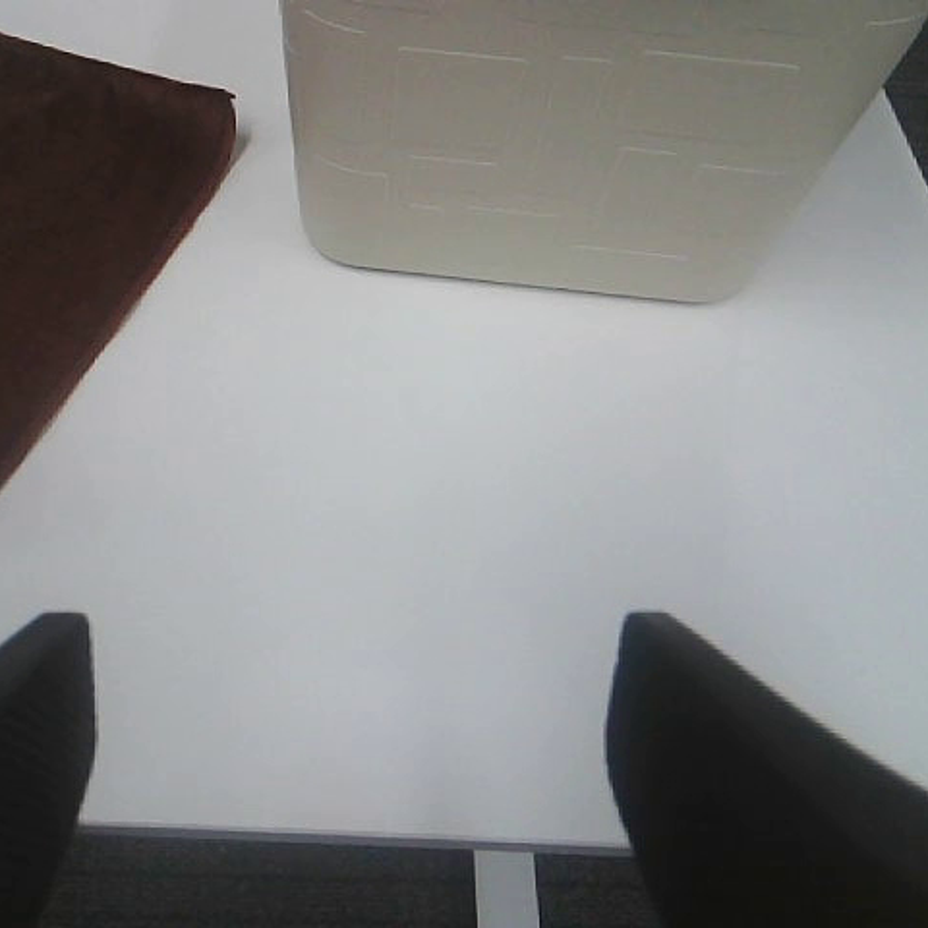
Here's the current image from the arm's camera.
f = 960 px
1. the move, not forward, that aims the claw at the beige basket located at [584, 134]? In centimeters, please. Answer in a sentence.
The alignment correction needed for the beige basket located at [584, 134] in the gripper's own frame is 8.9 cm right and 4.7 cm up.
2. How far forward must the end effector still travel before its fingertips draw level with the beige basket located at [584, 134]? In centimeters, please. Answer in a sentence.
Moving straight along its axis, the tool tip reaches the level of the beige basket located at [584, 134] after 26.0 cm.
